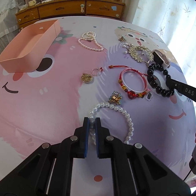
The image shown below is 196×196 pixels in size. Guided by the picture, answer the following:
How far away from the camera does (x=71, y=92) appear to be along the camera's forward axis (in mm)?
149

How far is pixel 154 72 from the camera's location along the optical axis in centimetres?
19.4

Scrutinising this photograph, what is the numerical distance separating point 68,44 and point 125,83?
0.171 metres

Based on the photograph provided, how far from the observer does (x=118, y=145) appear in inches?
2.57

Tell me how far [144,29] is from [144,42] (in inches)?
7.04

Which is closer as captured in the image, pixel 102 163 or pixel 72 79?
pixel 102 163

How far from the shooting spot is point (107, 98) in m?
0.152

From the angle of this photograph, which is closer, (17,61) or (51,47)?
(17,61)

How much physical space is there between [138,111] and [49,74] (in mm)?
179

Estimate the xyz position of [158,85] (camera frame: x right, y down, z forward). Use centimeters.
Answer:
(14.1, -2.7, 17.9)

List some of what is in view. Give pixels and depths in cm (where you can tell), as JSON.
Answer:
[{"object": "clear bangle", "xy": [132, 82]}, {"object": "empty pink tray", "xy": [10, 63]}, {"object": "white pearl bracelet", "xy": [122, 112]}, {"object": "flower clip", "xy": [115, 98], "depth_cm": 14.4}, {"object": "clear ring", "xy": [96, 71]}, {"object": "pink pearl necklace", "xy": [90, 41]}]

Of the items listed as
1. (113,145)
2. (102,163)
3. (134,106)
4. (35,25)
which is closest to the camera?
(113,145)

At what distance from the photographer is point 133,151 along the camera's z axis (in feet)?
0.202

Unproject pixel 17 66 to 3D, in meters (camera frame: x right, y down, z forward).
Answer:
(-0.168, -0.066, 0.132)

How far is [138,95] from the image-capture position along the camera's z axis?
156mm

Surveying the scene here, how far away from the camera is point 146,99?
16.0 centimetres

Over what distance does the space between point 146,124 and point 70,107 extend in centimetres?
13.2

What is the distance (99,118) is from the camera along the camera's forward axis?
122 mm
